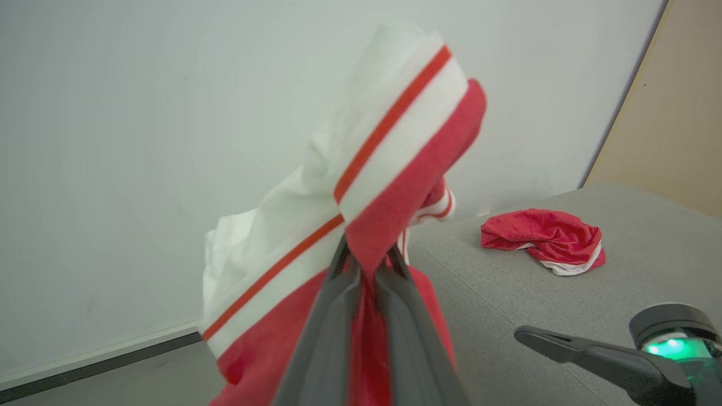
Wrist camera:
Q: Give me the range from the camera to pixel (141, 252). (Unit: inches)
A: 21
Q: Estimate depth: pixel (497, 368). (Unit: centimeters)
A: 44
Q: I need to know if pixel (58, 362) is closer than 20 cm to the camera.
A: No.
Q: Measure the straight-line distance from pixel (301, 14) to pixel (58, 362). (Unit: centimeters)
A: 86
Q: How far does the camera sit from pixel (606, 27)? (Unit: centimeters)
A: 91
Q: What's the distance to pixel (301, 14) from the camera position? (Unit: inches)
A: 19
